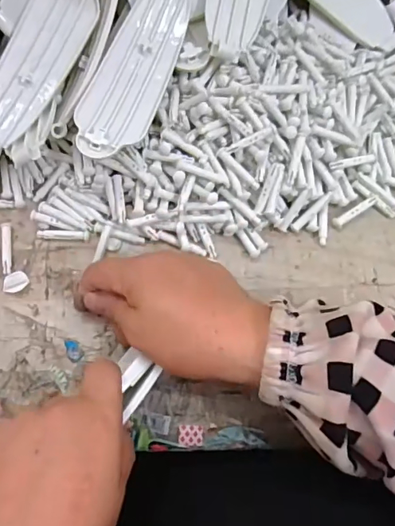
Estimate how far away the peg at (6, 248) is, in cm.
36.2
